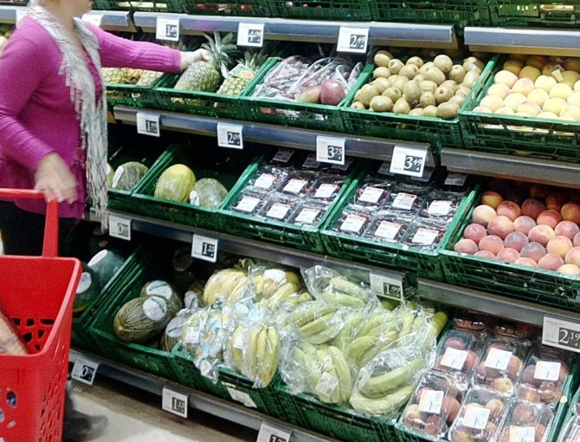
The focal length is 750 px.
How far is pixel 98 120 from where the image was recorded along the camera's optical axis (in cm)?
275

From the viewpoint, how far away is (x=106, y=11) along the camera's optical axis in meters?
3.62

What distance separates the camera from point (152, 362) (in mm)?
3094

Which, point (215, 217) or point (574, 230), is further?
point (215, 217)

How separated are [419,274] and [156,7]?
5.94 feet

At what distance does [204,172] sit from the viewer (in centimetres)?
364

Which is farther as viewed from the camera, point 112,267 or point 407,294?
point 112,267

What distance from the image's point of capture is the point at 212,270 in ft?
11.7

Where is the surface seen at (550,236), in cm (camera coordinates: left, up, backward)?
(-87, -5, -252)

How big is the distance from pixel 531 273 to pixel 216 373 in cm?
120

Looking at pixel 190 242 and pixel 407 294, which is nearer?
pixel 407 294

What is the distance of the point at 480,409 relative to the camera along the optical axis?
2.37m

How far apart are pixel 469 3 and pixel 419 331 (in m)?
1.16

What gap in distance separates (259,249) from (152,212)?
59cm

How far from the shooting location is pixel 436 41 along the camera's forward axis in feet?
8.85

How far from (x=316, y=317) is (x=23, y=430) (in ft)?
3.41

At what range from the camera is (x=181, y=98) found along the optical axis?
10.7ft

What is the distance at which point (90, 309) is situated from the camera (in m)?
3.28

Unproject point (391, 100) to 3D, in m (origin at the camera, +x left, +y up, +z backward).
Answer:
(-0.37, 0.44, -2.73)

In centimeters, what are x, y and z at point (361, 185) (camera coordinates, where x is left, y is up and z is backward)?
(-29, 14, -303)

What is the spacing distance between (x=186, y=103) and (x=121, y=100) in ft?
1.41
